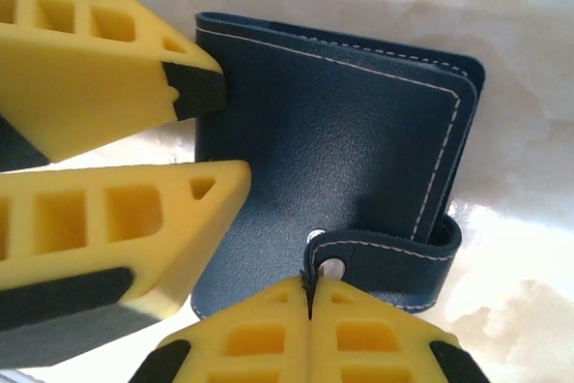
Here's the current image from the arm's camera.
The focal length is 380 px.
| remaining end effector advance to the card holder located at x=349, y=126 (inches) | 0.8 |
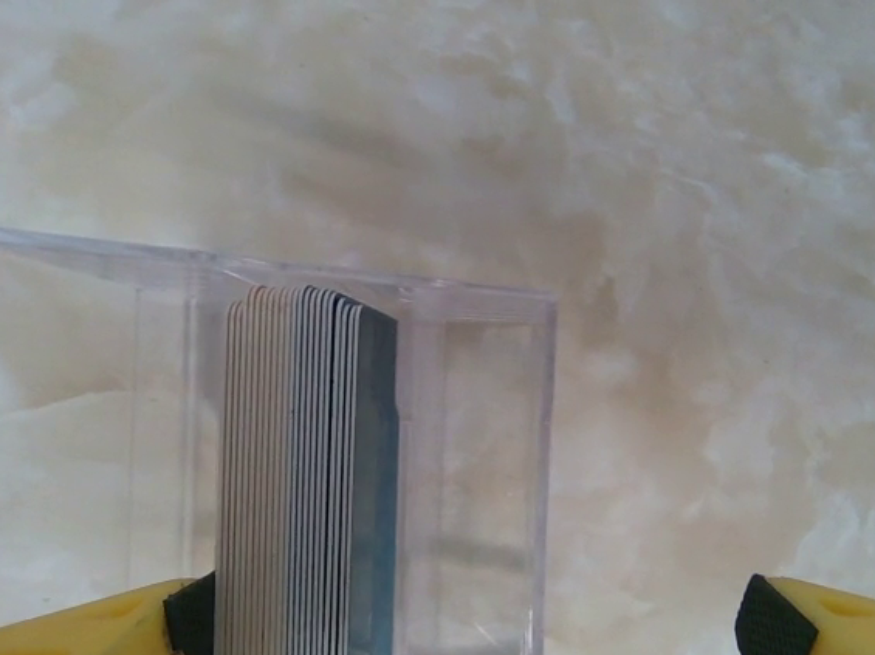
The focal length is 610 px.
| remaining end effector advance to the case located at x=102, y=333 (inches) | 2.6 |
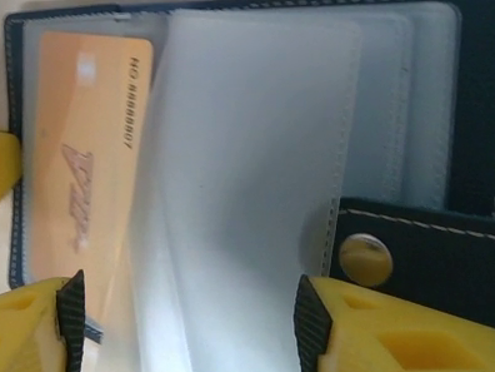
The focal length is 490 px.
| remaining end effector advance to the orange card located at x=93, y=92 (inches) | 2.6 |
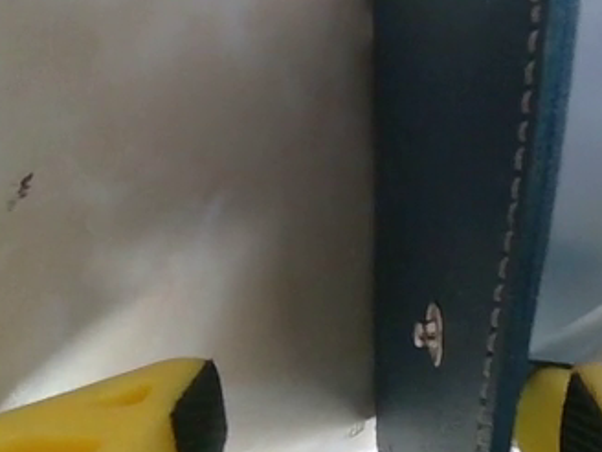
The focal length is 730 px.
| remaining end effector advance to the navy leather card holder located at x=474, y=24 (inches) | 0.6 |
